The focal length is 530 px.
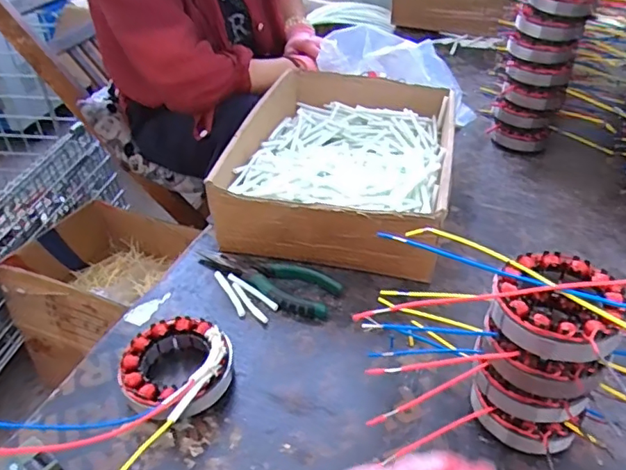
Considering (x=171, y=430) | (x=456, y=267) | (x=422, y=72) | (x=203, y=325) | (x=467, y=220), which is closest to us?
(x=171, y=430)

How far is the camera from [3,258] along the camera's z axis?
1.034 meters

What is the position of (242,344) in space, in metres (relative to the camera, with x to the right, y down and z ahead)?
(-0.063, 0.099, 0.482)

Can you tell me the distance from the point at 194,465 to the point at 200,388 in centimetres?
5.5

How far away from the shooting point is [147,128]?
0.976 meters

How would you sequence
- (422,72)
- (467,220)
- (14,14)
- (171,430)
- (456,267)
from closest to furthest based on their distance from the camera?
1. (171,430)
2. (456,267)
3. (467,220)
4. (422,72)
5. (14,14)

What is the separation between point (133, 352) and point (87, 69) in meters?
0.848

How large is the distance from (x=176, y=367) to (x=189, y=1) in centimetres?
58.2

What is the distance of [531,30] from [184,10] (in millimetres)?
500

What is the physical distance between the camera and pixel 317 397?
0.438 m

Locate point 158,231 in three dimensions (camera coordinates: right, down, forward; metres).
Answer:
(-0.319, -0.008, 1.127)

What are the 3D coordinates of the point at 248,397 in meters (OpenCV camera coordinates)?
(-0.053, 0.135, 0.444)

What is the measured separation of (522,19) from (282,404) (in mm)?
575

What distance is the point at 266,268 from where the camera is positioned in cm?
54.6

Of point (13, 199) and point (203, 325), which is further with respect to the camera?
point (13, 199)

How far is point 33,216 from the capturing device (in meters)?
1.100

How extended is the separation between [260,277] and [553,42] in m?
0.480

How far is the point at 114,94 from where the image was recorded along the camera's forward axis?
1035 mm

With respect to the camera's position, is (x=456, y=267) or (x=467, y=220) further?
(x=467, y=220)

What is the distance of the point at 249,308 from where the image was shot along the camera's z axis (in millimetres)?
509

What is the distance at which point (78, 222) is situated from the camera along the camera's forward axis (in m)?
1.086

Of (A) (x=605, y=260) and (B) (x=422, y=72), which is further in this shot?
(B) (x=422, y=72)

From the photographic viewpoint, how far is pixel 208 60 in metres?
0.800
